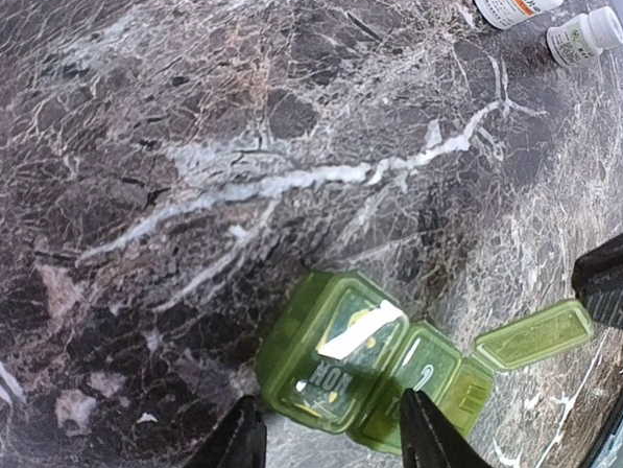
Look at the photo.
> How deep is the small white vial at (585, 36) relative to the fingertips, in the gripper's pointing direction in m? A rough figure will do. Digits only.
0.13
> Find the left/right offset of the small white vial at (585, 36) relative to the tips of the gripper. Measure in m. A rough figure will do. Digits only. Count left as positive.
-0.16
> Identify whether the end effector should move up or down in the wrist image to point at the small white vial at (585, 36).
up
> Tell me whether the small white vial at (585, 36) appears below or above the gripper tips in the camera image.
above
